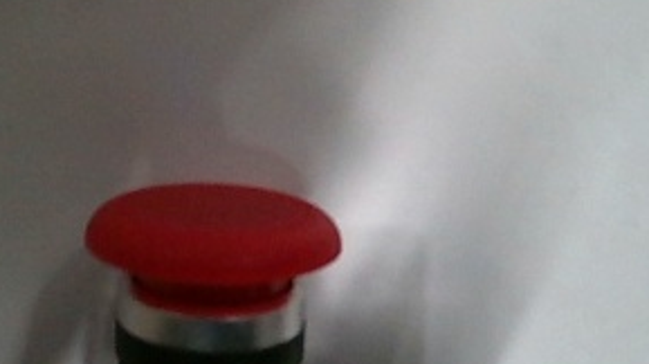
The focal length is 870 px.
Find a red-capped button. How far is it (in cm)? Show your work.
Position in the image: (203, 248)
Endpoints: (85, 240), (336, 258)
Span in the image = √((336 - 85)² + (258 - 240)²) = 252 px
Actual span ≈ 3.9 cm
Distance from the camera = focal length × actual span / span in the image = 870 × 3.9 / 252 = 13.5 cm
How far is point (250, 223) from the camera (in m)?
0.13
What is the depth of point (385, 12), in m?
0.15
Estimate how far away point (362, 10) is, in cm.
15.0
